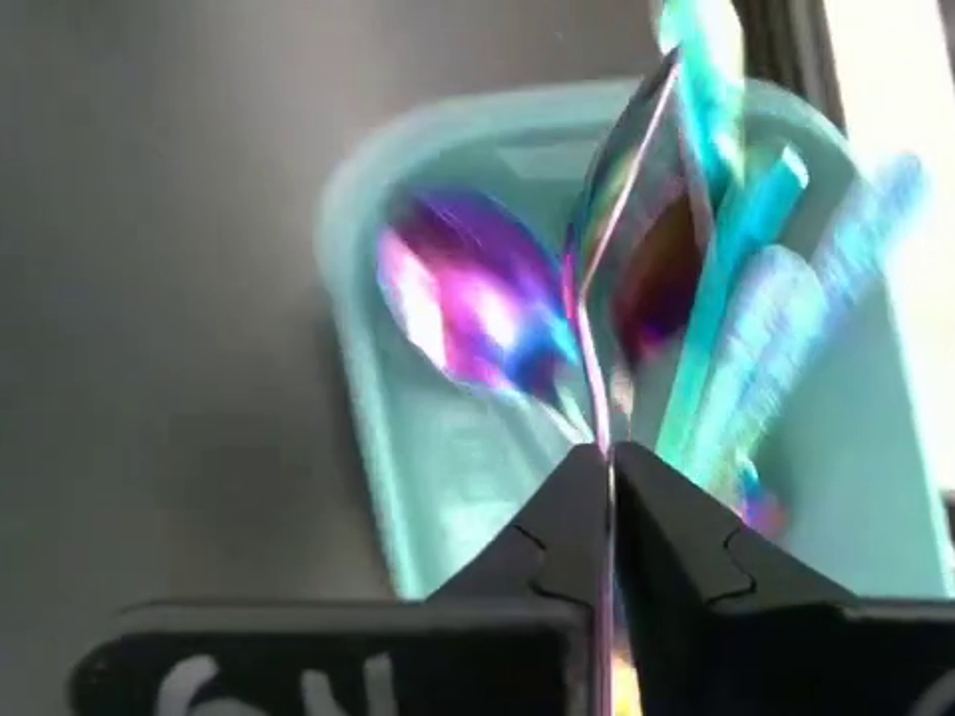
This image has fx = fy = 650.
Straight-line range from the fingertips to the teal bin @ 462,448: 0.12 m.
In the photo, the iridescent spoon @ 466,269 is found to the left of the gripper.
